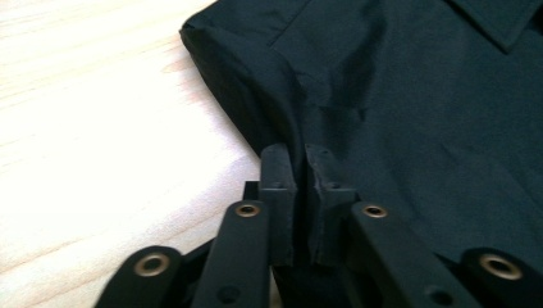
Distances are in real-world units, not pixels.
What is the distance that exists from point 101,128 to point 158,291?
3.55 inches

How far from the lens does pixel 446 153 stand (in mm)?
120

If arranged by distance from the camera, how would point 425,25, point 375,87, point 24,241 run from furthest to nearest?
1. point 425,25
2. point 375,87
3. point 24,241

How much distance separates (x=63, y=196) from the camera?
10.5 centimetres

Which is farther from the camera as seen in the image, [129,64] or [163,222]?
[129,64]

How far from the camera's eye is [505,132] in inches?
5.22

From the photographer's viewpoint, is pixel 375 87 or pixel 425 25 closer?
pixel 375 87

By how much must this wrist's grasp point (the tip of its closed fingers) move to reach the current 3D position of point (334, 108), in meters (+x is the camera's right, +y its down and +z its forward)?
(0.018, -0.027, 0.005)

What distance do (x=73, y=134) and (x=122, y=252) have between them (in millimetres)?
54

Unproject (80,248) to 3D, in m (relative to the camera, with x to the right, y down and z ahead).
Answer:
(-0.069, 0.034, 0.100)

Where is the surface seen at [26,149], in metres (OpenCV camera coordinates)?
(-0.098, -0.002, 0.110)

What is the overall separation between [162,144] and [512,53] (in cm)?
20.1

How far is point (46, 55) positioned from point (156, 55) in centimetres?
4.8

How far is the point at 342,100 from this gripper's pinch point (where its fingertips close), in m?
0.038

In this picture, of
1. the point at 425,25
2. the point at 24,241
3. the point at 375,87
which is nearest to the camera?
the point at 24,241

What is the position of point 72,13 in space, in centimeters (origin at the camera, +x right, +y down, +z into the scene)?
(-9.8, -7.0, 13.6)

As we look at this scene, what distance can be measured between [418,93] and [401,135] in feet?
0.098

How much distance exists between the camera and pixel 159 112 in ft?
0.402

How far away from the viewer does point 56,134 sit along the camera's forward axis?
114 mm

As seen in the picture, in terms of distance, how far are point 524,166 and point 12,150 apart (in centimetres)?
21.7

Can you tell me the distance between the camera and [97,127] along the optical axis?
4.60 inches

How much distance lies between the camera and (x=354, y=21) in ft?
0.489

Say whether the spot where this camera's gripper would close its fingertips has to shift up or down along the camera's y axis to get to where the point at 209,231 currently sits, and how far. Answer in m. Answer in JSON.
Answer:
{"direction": "down", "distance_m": 0.022}

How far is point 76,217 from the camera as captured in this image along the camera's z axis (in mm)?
103

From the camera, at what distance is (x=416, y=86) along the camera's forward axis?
135 mm

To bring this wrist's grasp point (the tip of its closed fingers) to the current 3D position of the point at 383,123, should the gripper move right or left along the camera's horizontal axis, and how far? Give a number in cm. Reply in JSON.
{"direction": "right", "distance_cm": 3.9}

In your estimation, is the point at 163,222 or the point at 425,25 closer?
the point at 163,222
